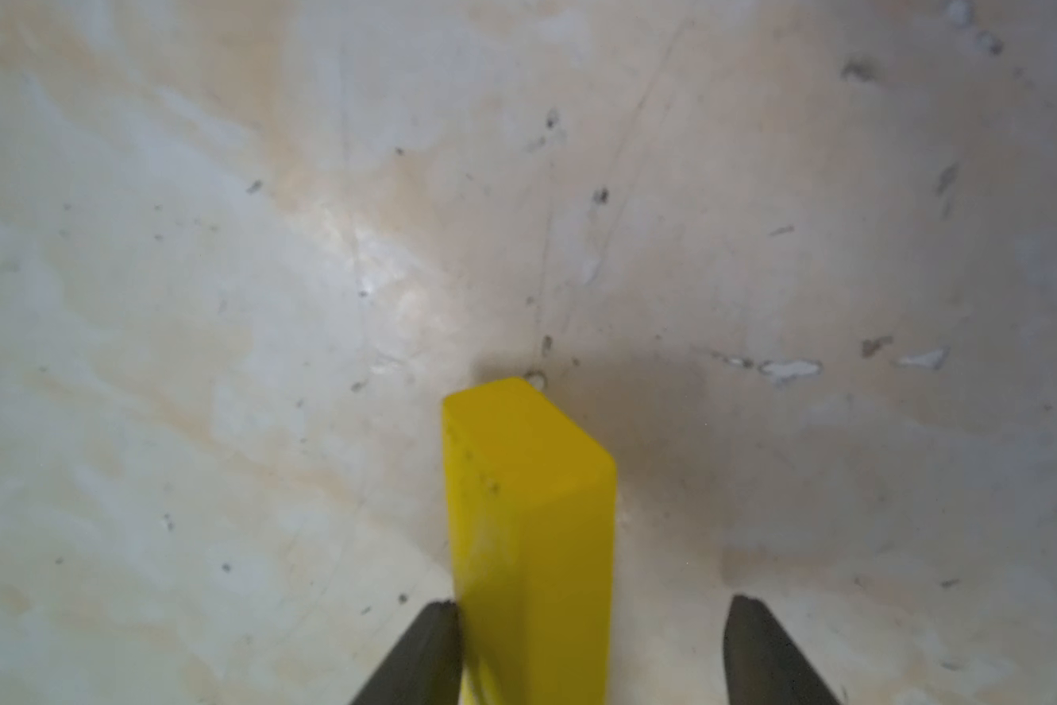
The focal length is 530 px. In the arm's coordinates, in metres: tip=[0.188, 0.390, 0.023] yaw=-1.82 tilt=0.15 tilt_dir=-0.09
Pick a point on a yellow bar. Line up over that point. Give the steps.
Yellow bar: at (521, 559)
Spot straight below the gripper: (602, 599)
Gap right in the image ≈ -0.009 m
Gap up in the image ≈ 0.029 m
Image right, in the arm's axes = (cos(yaw), sin(yaw)) = (cos(-1.82), sin(-1.82)) = (-0.247, -0.969)
Image up, in the arm's axes = (-sin(yaw), cos(yaw)) = (0.969, -0.247)
Move = gap right × image right + gap up × image up = -0.009 × (-0.247, -0.969) + 0.029 × (0.969, -0.247) = (0.030, 0.002) m
Target = tip + move = (0.188, 0.390) + (0.030, 0.002) = (0.218, 0.392) m
Length of the move = √(0.030² + 0.002²) = 0.030 m
Lined up before the move (within 0.02 m)? 0.030 ≥ 0.02, so no
